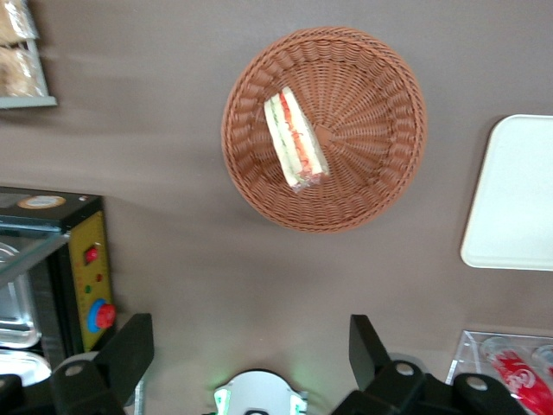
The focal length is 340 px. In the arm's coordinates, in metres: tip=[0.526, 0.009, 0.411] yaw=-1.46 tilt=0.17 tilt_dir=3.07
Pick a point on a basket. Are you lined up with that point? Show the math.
Basket: pixel (372, 111)
Where the gripper would land: (276, 164)
Gap right in the picture ≈ 0.147 m
Gap up in the picture ≈ 0.079 m
Picture right, in the arm's axes = (cos(yaw), sin(yaw)) = (cos(-1.46), sin(-1.46)) = (0.111, -0.994)
Picture up, in the arm's axes = (-sin(yaw), cos(yaw)) = (0.994, 0.111)
Move = gap right · picture right + gap up · picture up = 0.147 · (0.111, -0.994) + 0.079 · (0.994, 0.111) = (0.095, -0.137) m
Goal = tip + move = (0.526, 0.009) + (0.095, -0.137) = (0.621, -0.128) m
Distance to move = √(0.095² + (-0.137)²) = 0.167 m
Lined up (within 0.02 m)? 0.167 ≥ 0.02, so no
